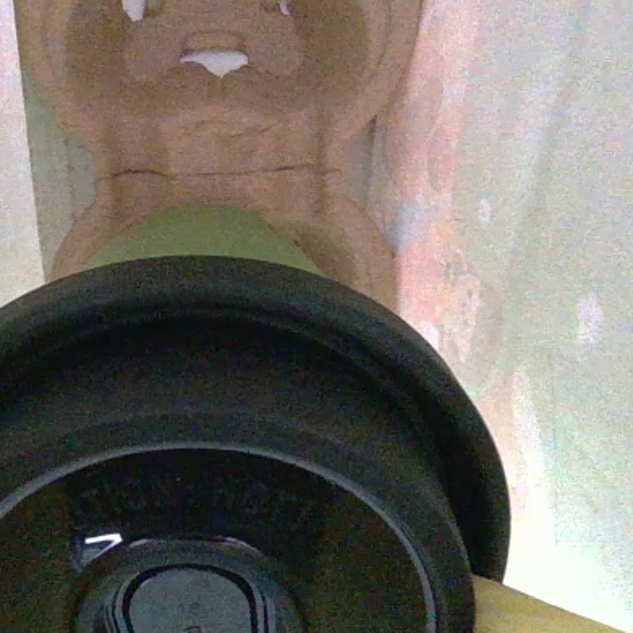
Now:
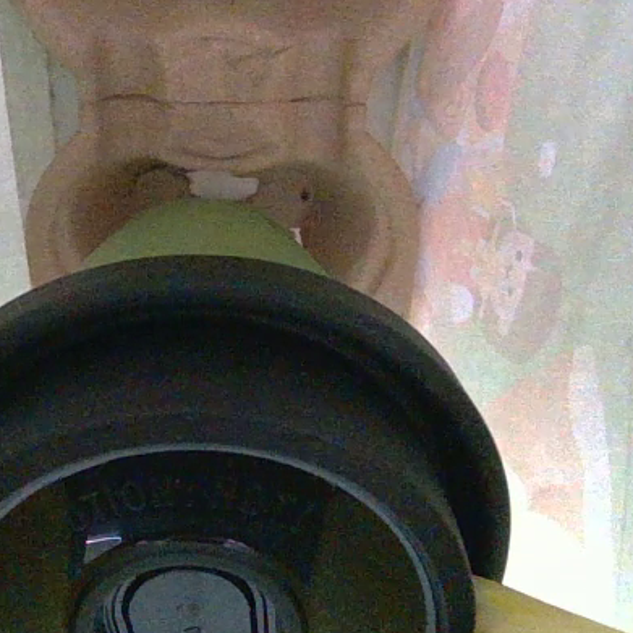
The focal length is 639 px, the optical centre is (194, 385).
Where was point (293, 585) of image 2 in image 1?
moved
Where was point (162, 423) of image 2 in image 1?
moved
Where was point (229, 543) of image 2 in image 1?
moved
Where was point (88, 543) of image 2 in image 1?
moved
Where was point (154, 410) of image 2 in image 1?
moved
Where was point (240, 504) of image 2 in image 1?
moved
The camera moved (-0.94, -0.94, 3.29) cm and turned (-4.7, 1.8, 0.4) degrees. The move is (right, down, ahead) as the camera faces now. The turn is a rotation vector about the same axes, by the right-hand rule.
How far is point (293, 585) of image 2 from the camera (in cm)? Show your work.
In image 1: it moved, so can't triangulate
Estimated depth ≈ 8.5 cm
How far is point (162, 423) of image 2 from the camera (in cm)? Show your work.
In image 1: it moved, so can't triangulate
Estimated depth ≈ 7.5 cm
